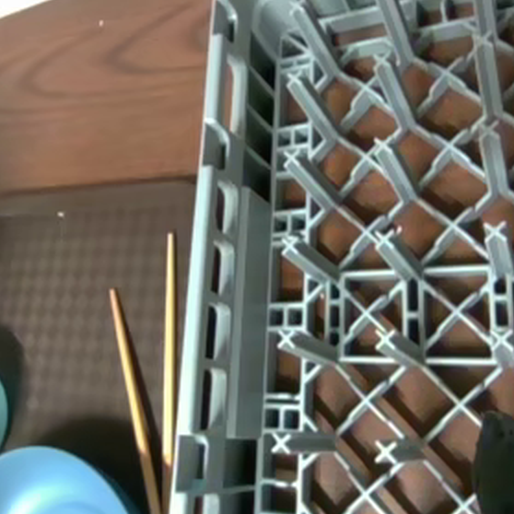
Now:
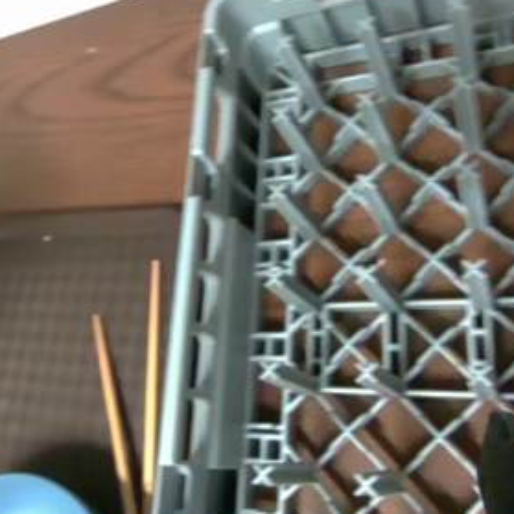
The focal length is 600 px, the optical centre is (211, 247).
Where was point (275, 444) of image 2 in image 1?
[294, 414]
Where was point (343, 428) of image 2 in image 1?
[362, 396]
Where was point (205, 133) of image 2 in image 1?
[217, 102]
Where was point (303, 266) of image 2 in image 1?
[319, 235]
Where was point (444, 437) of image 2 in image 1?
[465, 404]
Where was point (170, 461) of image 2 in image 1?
[188, 431]
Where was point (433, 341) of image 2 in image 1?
[454, 308]
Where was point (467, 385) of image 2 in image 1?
[488, 352]
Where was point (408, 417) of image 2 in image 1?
[428, 385]
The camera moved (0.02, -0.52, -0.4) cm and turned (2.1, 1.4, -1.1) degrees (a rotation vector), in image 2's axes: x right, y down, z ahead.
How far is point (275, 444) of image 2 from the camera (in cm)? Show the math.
Match in image 1: (294, 414)
Lens distortion: small
With the camera's turn undone = (294, 414) rotated by (-2.1, -1.4, 1.1) degrees = (276, 439)
Parallax in y = 439 - 444 = -5 px, too small to triangulate
Estimated depth ≈ 38.9 cm
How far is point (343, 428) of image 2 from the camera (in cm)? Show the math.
Match in image 1: (362, 396)
Lens distortion: small
With the camera's turn undone = (362, 396) rotated by (-2.1, -1.4, 1.1) degrees = (345, 421)
Parallax in y = 421 - 428 = -7 px, too small to triangulate
Estimated depth ≈ 36.3 cm
